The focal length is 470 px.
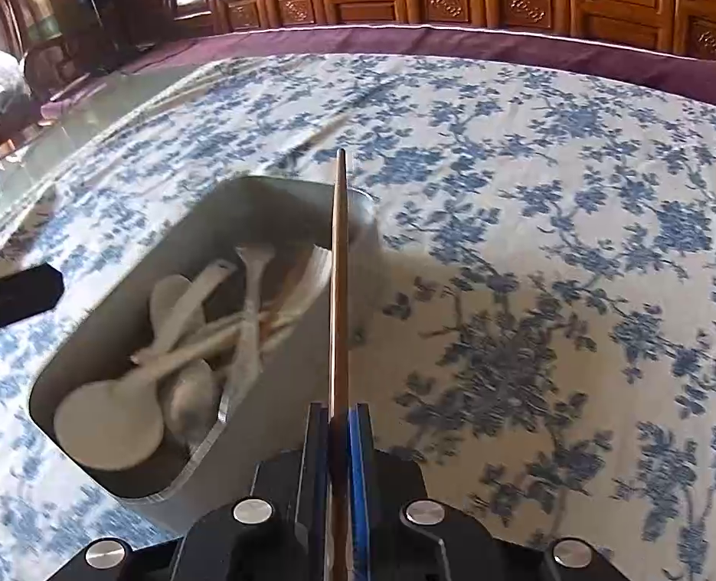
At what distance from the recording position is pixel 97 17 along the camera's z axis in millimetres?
1340

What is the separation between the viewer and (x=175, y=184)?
43.5cm

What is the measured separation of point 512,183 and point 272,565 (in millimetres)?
339

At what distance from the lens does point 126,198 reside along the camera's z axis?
436mm

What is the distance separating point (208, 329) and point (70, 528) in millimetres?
144

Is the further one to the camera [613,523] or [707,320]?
[707,320]

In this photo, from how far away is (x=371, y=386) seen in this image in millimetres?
243

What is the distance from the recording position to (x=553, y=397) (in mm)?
220

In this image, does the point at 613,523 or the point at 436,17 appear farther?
the point at 436,17

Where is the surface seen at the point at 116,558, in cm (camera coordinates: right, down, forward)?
(-3.9, 4.4, 6.1)

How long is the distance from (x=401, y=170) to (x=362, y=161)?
4.0cm

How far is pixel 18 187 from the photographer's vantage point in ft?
1.804

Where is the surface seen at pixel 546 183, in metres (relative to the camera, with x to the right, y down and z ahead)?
(0.149, -0.085, 0.346)

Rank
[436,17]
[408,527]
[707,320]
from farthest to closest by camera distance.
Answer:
[436,17] > [707,320] > [408,527]

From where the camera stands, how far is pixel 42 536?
19.5 cm

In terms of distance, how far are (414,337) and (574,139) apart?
269 mm

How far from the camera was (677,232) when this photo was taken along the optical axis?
0.288 meters

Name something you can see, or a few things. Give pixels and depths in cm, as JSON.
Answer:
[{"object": "rectangular grey metal tray", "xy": [186, 480], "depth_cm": 16.1}]
